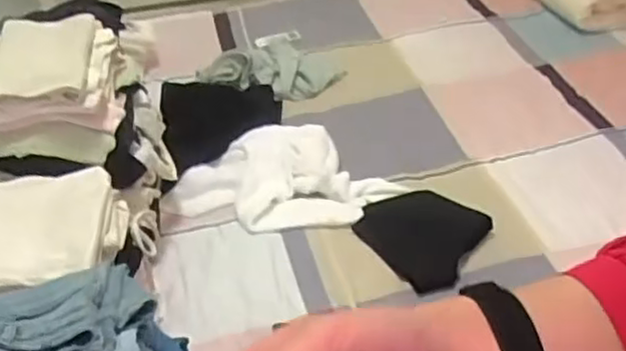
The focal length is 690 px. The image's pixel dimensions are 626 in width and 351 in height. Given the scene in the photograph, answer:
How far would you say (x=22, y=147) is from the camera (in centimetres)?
119.2

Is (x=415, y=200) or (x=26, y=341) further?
(x=415, y=200)

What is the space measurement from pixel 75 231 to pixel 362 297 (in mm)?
547

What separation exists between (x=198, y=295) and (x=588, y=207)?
893 mm

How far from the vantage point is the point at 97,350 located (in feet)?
2.447

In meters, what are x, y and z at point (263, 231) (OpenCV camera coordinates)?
(-0.101, 0.116, 1.426)

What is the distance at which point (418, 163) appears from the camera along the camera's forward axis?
2.068 meters

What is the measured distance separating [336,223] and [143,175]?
400mm

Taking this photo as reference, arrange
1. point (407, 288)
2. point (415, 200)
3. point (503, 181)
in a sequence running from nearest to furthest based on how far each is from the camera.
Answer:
point (407, 288)
point (415, 200)
point (503, 181)

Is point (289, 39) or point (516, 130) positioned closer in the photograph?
point (516, 130)

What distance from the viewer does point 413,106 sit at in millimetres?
1911

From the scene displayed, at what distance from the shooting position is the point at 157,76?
200.6 centimetres

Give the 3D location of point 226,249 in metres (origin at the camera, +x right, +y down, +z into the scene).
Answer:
(-0.176, 0.151, 1.407)

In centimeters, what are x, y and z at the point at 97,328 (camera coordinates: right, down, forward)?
(-23.7, 16.9, 75.9)

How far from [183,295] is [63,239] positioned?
34.1 centimetres

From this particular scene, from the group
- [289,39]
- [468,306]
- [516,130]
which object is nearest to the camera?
[468,306]

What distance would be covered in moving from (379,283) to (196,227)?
410 mm

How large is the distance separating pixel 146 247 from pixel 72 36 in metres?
0.416

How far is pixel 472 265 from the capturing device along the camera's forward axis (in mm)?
1310

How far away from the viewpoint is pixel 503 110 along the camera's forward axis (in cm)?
180.7

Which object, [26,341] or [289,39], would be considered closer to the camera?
[26,341]

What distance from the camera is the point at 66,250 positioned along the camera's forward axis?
3.309 ft

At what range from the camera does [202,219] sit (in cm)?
148.5
